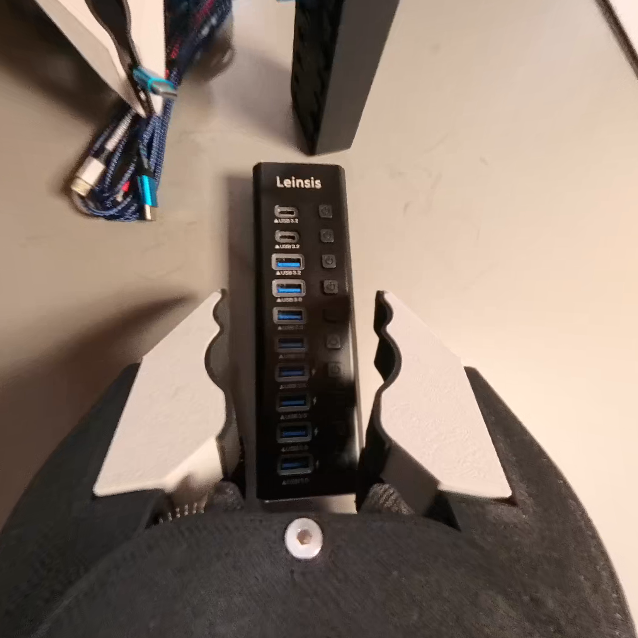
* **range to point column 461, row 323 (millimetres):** 191
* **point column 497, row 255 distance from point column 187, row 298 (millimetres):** 191
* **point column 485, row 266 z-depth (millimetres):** 201
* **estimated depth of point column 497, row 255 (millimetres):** 204
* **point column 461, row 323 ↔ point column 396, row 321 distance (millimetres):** 95
